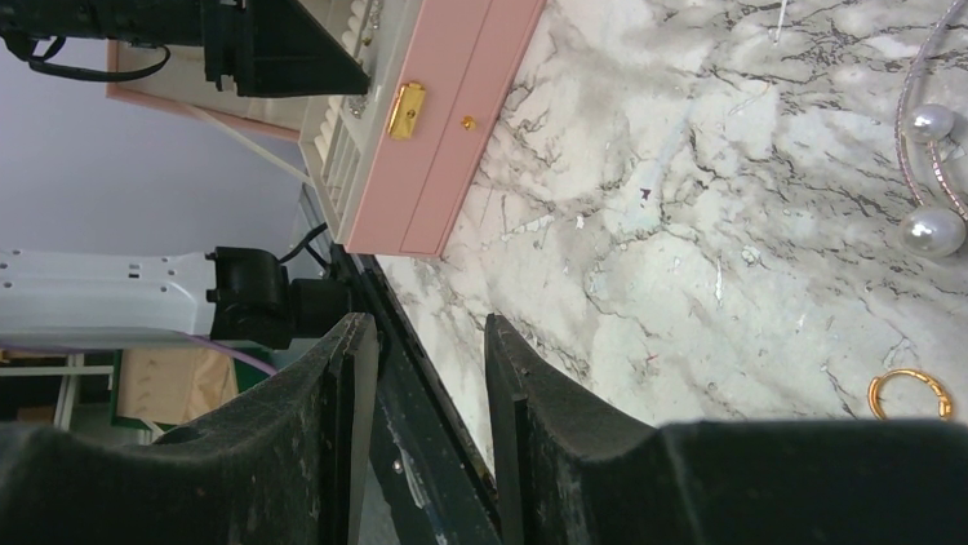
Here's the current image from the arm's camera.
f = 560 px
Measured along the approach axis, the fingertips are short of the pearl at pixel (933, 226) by 0.027 meters.
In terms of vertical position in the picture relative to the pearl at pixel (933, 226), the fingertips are further down.
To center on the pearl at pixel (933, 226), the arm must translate right.
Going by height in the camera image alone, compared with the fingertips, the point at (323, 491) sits lower.
